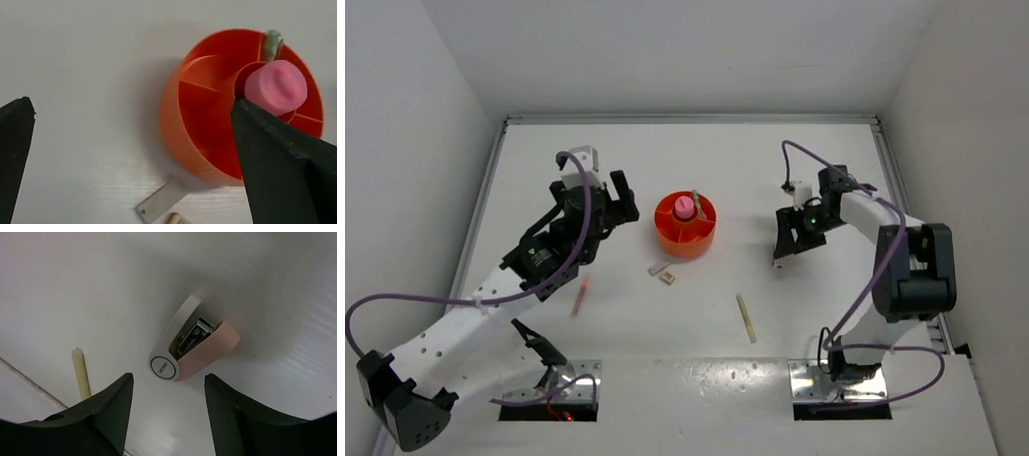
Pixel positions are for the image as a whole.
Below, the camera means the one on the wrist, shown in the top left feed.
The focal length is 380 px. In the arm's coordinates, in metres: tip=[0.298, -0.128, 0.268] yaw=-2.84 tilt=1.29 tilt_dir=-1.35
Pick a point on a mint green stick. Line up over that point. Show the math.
Mint green stick: at (272, 43)
Spot straight below the gripper: (77, 180)
Error right in the picture ≈ 0.172 m
Error up in the picture ≈ 0.119 m
Picture right, in the arm's axes = (cos(yaw), sin(yaw)) = (cos(-2.84), sin(-2.84)) = (-0.955, -0.297)
Picture up, in the arm's axes = (-sin(yaw), cos(yaw)) = (0.297, -0.955)
Move = error right × picture right + error up × picture up = 0.172 × (-0.955, -0.297) + 0.119 × (0.297, -0.955) = (-0.129, -0.165) m
New position = tip + move = (0.298, -0.128) + (-0.129, -0.165) = (0.169, -0.293) m
Length of the move = √((-0.129)² + (-0.165)²) = 0.209 m
Already lined up (within 0.02 m)? 0.209 ≥ 0.02, so no
